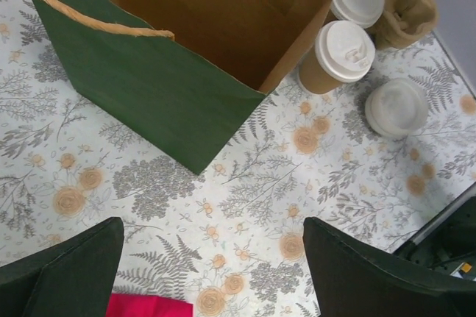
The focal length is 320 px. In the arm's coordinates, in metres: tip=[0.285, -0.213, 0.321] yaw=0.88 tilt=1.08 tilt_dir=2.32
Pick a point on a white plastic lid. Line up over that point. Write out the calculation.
White plastic lid: at (344, 44)
Spot straight below the gripper: (164, 233)
Error right in the image ≈ 0.229 m
Error up in the image ≈ 0.260 m
Image right, in the arm's axes = (cos(yaw), sin(yaw)) = (cos(0.88), sin(0.88)) = (0.637, 0.771)
Image up, in the arm's axes = (-sin(yaw), cos(yaw)) = (-0.771, 0.637)
Move = error right × image right + error up × image up = 0.229 × (0.637, 0.771) + 0.260 × (-0.771, 0.637) = (-0.055, 0.342) m
Target = tip + move = (0.285, -0.213) + (-0.055, 0.342) = (0.230, 0.129) m
Distance to move = √((-0.055)² + 0.342²) = 0.346 m
Lined up to begin with (within 0.02 m)? 0.346 ≥ 0.02, so no
